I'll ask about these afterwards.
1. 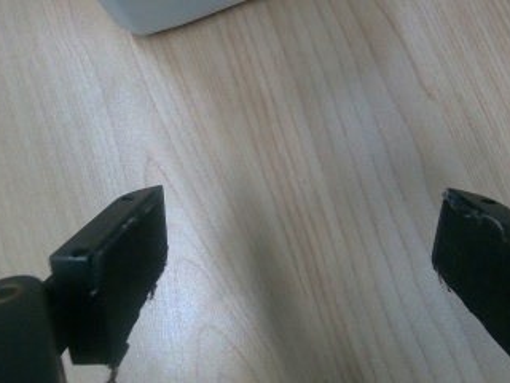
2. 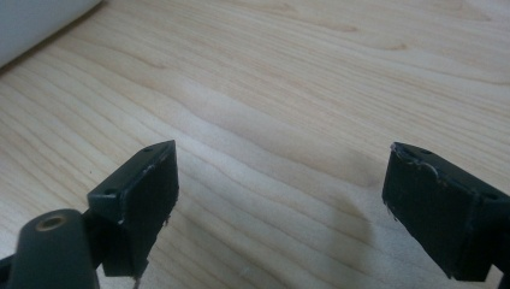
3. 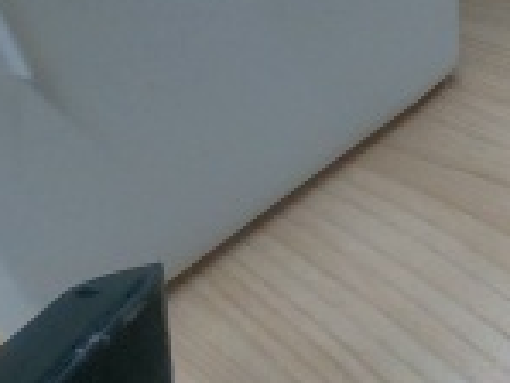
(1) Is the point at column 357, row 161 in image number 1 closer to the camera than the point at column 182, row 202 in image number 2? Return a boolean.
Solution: false
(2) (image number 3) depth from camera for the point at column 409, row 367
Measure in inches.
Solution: 6.1in
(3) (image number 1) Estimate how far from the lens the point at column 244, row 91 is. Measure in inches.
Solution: 6.2in
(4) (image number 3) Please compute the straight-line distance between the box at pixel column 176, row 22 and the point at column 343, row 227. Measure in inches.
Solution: 2.6in
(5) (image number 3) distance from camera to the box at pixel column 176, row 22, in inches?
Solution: 6.4in
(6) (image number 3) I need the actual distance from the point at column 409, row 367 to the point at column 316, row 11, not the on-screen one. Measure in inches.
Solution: 3.5in
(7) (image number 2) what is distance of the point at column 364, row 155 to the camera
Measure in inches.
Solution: 4.9in
